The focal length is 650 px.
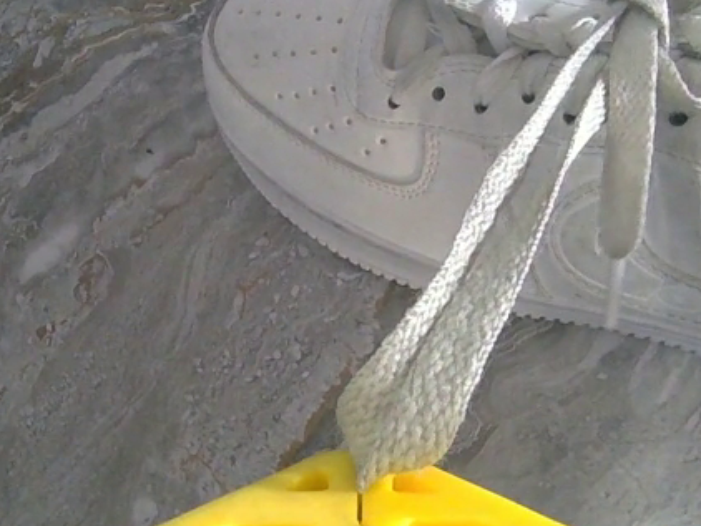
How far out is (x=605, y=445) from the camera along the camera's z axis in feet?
0.70

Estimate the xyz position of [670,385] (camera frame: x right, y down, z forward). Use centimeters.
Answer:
(10.5, 4.0, 21.4)

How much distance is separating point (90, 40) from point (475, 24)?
198 millimetres

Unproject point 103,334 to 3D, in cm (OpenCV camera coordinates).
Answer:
(-9.9, 2.9, 26.3)

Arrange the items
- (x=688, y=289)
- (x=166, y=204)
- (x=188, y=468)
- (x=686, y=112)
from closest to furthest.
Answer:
(x=686, y=112) → (x=688, y=289) → (x=188, y=468) → (x=166, y=204)

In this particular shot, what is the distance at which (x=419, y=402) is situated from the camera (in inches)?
3.04

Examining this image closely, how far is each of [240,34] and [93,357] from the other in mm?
141

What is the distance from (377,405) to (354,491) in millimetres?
10

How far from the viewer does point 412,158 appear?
0.19 meters

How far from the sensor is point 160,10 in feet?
0.95

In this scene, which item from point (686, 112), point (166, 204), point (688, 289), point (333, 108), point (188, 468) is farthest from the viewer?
point (166, 204)

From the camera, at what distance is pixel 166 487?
24.5cm

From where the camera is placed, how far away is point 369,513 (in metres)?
0.07

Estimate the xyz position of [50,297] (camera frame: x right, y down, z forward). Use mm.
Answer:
(-125, 15, 272)

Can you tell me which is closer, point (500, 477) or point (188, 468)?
point (500, 477)

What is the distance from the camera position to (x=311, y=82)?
19.8 centimetres

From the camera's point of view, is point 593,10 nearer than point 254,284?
Yes

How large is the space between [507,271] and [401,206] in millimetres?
114

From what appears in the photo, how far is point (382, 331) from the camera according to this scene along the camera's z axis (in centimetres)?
23.8

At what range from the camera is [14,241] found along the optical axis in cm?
28.1

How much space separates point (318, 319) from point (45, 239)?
12.7 cm

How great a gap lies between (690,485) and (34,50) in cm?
32.1

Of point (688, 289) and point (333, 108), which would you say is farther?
point (333, 108)
